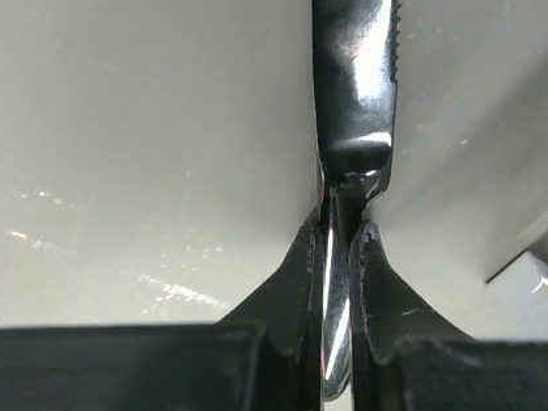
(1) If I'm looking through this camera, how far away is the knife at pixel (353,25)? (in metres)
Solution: 0.104
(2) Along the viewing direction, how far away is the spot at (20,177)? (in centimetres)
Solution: 12.9
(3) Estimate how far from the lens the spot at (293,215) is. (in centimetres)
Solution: 14.1
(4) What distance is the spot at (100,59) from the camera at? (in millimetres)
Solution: 110
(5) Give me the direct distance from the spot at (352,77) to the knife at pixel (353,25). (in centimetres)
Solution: 1.2
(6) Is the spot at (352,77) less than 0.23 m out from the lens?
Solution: Yes
